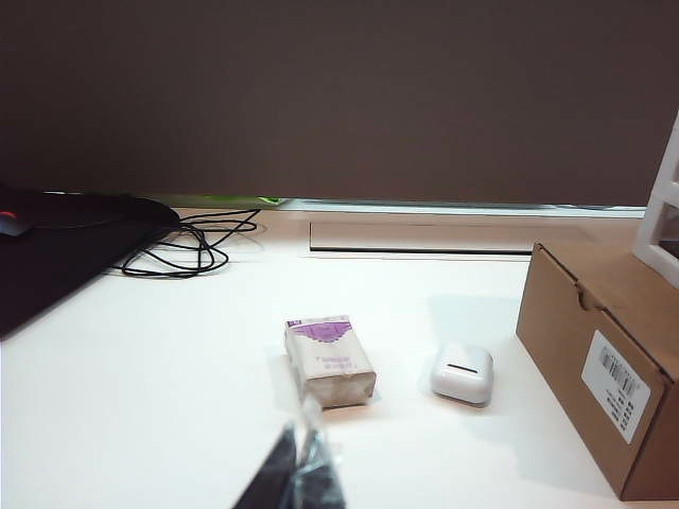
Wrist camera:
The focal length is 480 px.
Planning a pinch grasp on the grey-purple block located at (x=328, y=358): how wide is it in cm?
5.3 centimeters
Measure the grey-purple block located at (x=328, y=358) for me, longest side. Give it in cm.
7.5 centimeters
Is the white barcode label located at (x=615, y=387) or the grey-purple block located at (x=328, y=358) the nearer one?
The white barcode label
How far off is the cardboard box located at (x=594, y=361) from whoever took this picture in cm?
31.9 centimeters
